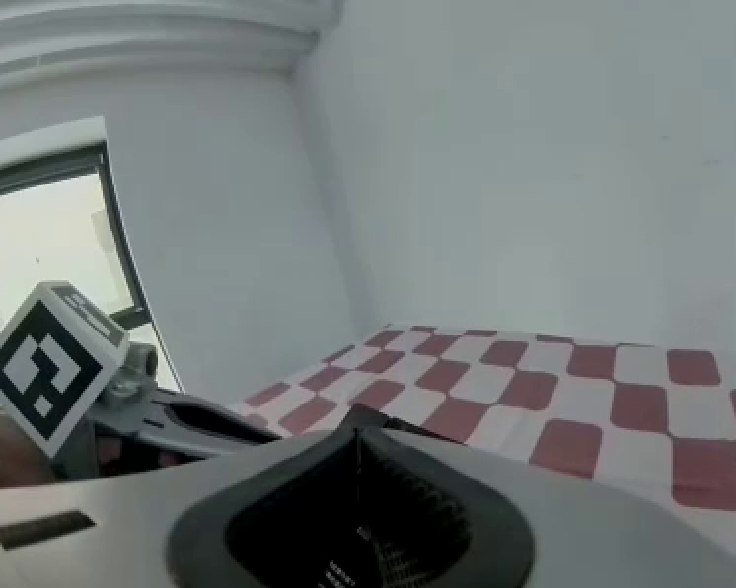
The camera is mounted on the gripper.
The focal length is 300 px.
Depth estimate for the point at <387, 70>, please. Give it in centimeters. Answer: 106.8cm
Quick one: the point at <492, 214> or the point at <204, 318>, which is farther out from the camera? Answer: the point at <204, 318>
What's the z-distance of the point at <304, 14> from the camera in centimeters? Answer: 108.6cm
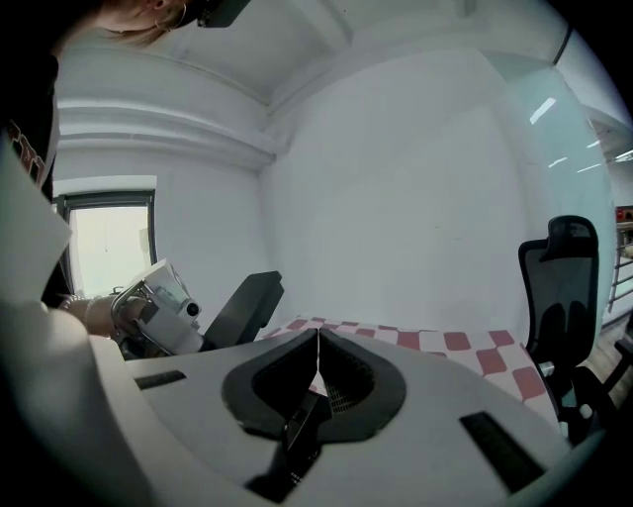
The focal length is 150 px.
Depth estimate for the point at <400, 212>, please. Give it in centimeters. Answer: 85.4cm
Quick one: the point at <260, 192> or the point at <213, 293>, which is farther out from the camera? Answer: the point at <260, 192>
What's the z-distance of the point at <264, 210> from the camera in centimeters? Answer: 157.1cm
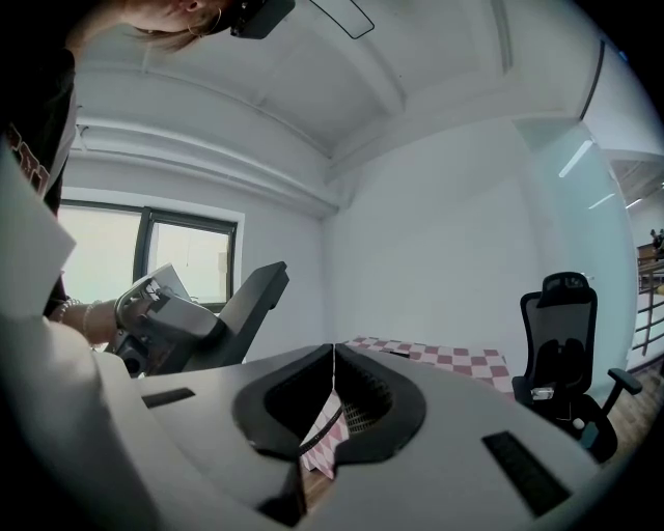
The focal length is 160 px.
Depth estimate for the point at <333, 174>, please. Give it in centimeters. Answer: 210.8cm
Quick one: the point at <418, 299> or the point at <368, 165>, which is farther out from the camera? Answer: the point at <368, 165>
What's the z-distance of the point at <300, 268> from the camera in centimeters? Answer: 182.5cm
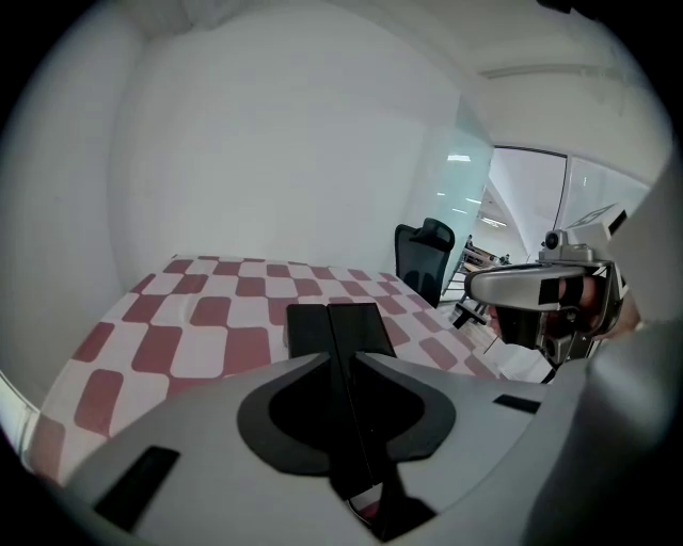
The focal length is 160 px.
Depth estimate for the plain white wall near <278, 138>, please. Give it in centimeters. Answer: 69.8cm
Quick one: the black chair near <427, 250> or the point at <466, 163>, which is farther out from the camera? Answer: the point at <466, 163>
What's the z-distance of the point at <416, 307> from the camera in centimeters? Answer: 46.2cm
